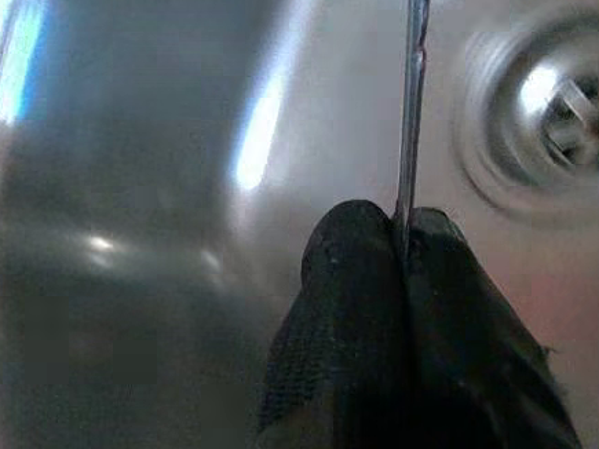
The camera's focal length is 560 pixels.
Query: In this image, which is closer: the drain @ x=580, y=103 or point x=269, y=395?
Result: point x=269, y=395
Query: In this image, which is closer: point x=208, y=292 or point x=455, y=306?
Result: point x=455, y=306
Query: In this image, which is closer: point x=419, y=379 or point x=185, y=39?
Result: point x=419, y=379
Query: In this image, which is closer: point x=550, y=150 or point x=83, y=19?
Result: point x=550, y=150
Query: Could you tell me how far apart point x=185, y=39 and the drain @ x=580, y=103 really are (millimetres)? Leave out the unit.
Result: 210
